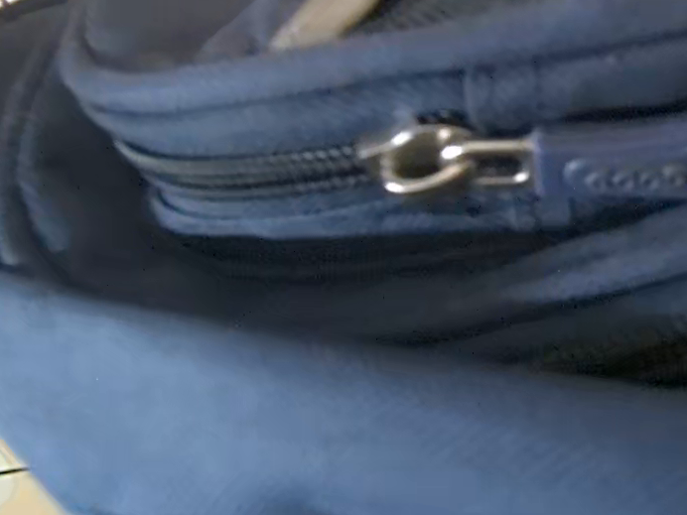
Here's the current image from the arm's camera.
i need the depth for pixel (599, 15)
[meters] Just the number. 0.062
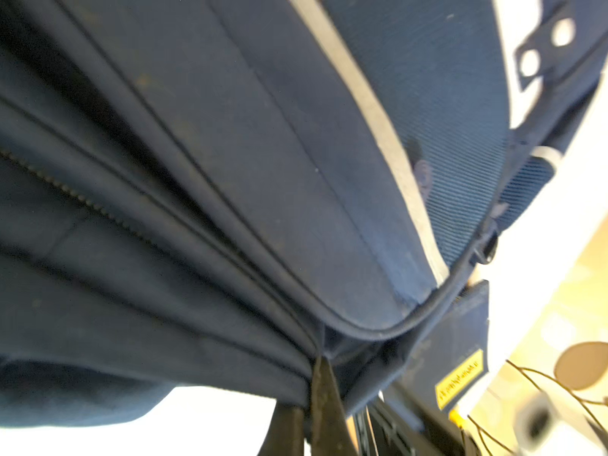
i need the depth for pixel (569, 97)
[meters] Just the number. 0.201
